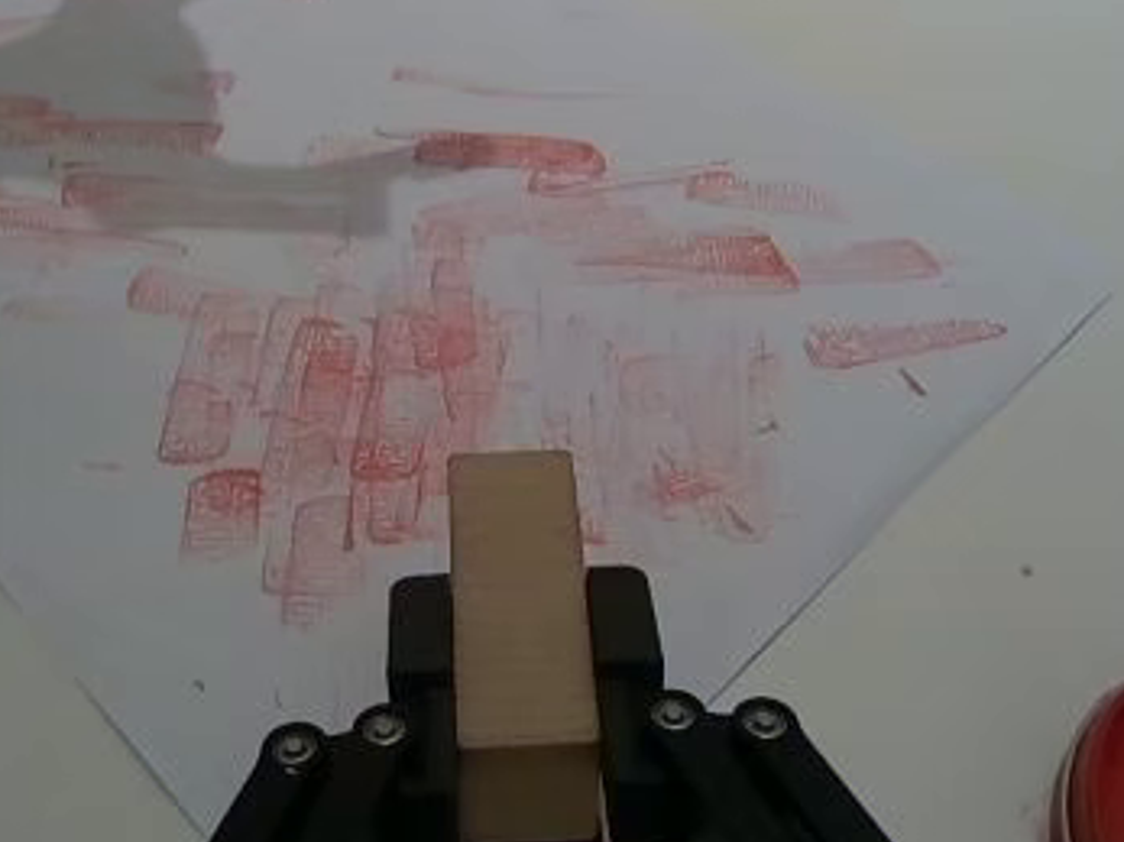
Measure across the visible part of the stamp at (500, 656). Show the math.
Physical size ≈ 1.7 cm
Edge pixels: (450, 658), (589, 653)
Size in pixels = √((589 − 450)² + (658 − 653)²) = 139 px
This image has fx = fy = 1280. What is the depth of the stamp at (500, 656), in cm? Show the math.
Distance = focal length × physical size / size in pixels = 1280 × 1.7 / 139 = 15.7 cm
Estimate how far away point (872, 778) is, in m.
0.18
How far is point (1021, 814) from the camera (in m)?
0.18
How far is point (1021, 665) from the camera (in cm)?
19.5
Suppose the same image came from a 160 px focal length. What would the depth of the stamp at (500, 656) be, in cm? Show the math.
Distance = focal length × physical size / size in pixels = 160 × 1.7 / 139 = 2.0 cm
